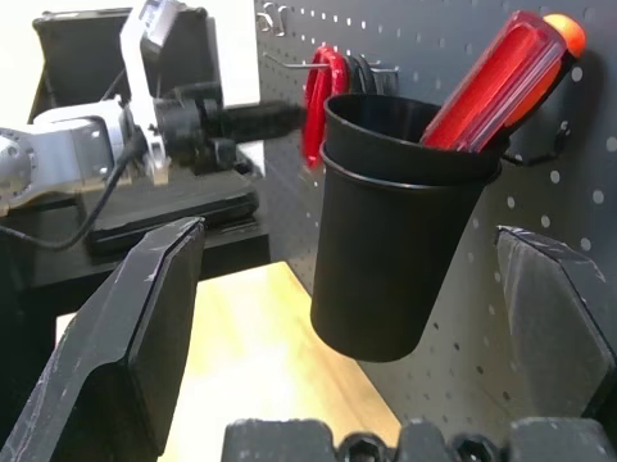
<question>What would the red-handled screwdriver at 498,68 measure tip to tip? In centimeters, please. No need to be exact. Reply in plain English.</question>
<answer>The physical length of the red-handled screwdriver at 498,68 comes to roughly 7 cm.</answer>
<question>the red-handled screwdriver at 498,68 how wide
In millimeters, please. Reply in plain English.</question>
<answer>The breadth of the red-handled screwdriver at 498,68 is about 28 mm.</answer>
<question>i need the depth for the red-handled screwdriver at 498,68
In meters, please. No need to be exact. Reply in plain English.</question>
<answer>The red-handled screwdriver at 498,68 is at a depth of 0.18 m.</answer>
